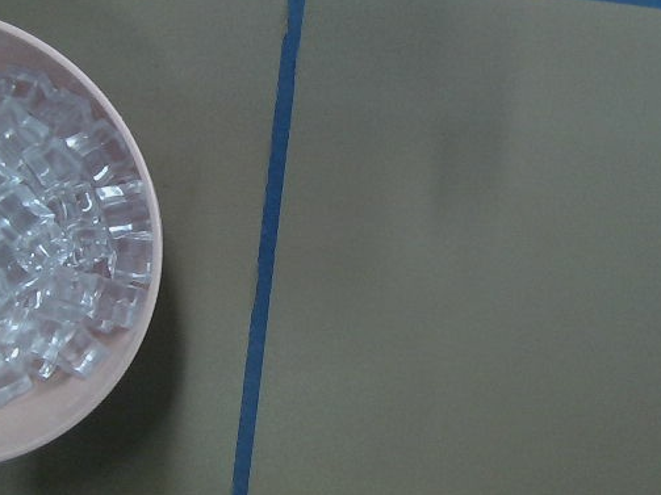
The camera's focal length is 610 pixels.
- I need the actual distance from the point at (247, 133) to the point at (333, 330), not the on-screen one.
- 12.8cm
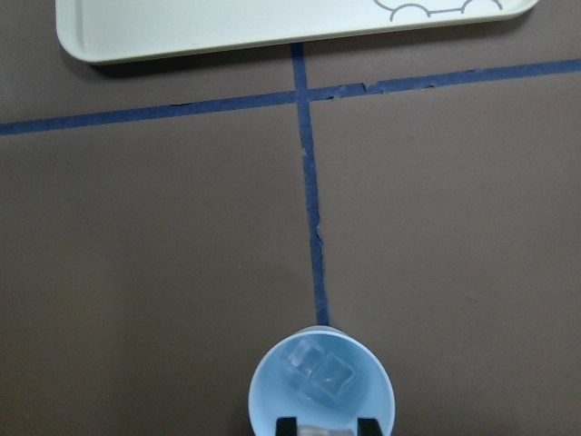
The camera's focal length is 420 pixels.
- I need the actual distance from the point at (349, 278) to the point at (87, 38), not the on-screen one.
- 28.3cm
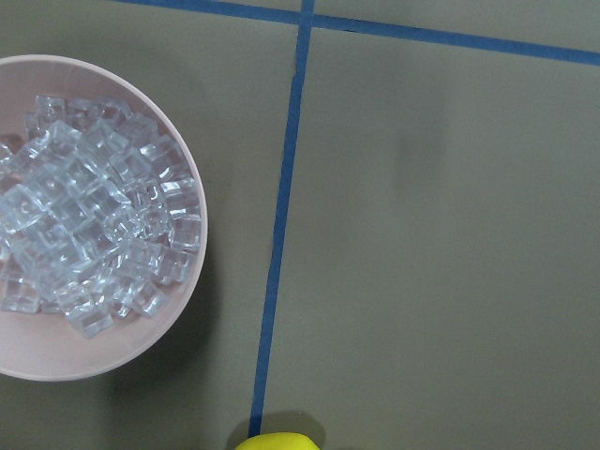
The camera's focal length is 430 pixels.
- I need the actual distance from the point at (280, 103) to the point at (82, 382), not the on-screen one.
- 29.4cm
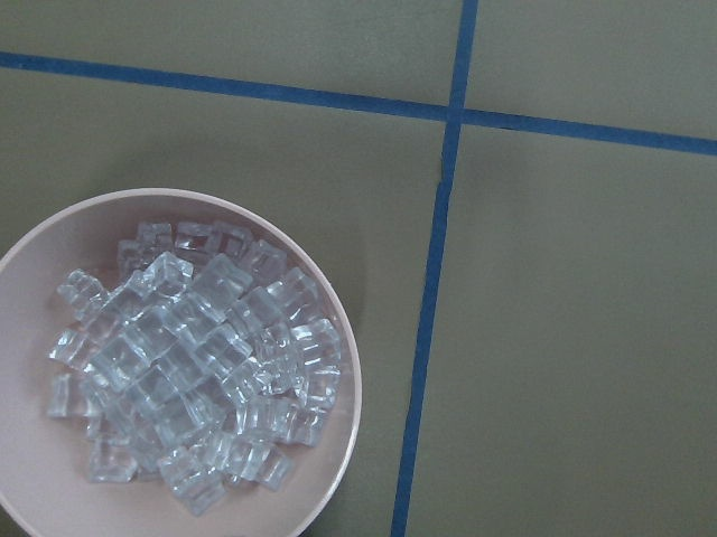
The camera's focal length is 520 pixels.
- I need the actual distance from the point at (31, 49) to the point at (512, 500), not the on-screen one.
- 44.8cm
